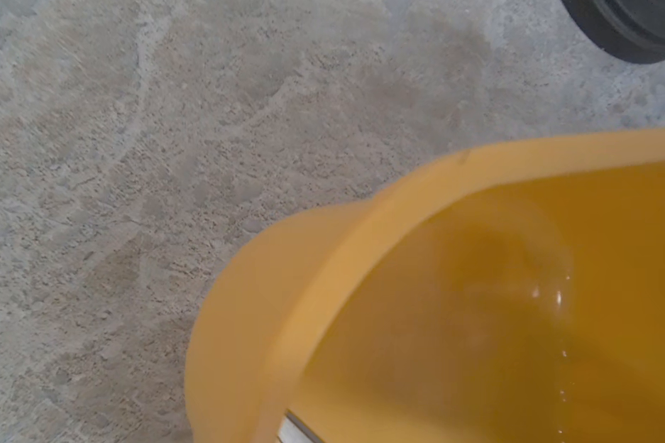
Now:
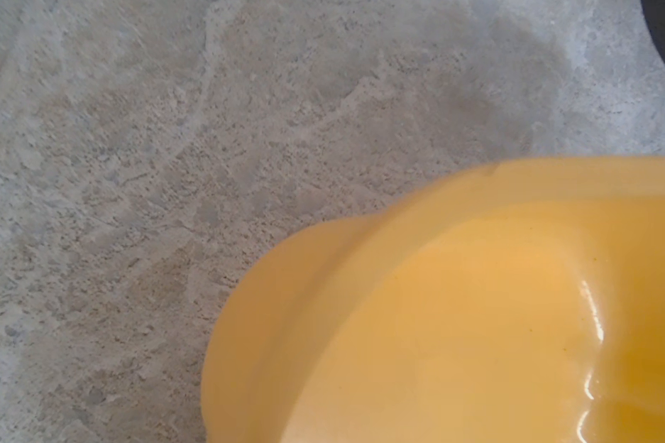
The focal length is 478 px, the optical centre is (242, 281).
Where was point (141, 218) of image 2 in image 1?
[92, 216]
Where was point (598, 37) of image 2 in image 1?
[515, 19]
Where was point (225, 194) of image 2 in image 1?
[167, 189]
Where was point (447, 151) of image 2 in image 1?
[376, 135]
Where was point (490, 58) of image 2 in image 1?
[408, 48]
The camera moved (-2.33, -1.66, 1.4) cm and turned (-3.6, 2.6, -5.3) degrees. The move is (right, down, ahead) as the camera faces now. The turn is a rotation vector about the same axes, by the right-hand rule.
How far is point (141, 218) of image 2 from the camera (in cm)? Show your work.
Match in image 1: (92, 216)
Lens distortion: small
Corrected for the turn = (92, 216) rotated by (3.6, -2.6, 5.3) degrees = (74, 169)
Shift in x = 74 - 141 = -67 px
Pixels from centre = 74 - 242 = -168 px
Depth = (focal length × move right - pixels from centre × move ahead) / shift = (478 × (-2.33) - (-168) × 1.4) / (-67) = (-1113.74 - (-235.2)) / (-67) = -878.54 / (-67) = 13.1 cm
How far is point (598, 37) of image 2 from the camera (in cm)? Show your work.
Match in image 1: (515, 19)
Lens distortion: small, but non-square pixels can throw off triangulation
Estimated depth ≈ 18.6 cm
